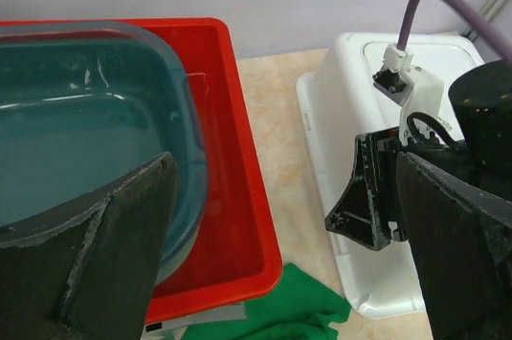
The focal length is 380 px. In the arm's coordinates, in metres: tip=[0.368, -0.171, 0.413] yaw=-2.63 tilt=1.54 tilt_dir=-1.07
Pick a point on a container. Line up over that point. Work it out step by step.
Container: pixel (343, 107)
Spot straight below the gripper: (236, 309)
Offset right in the image ≈ 0.133 m
Offset up in the image ≈ 0.276 m
Image right, in the arm's axes = (cos(yaw), sin(yaw)) = (cos(-2.63), sin(-2.63)) = (-0.872, -0.490)
Image up, in the arm's axes = (-sin(yaw), cos(yaw)) = (0.490, -0.872)
Move = offset right × image right + offset up × image up = 0.133 × (-0.872, -0.490) + 0.276 × (0.490, -0.872) = (0.019, -0.306) m
Goal = tip + move = (0.368, -0.171) + (0.019, -0.306) = (0.387, -0.477) m
Length of the move = √(0.019² + (-0.306)²) = 0.307 m
Lined up before moving (within 0.02 m)? 0.307 ≥ 0.02, so no
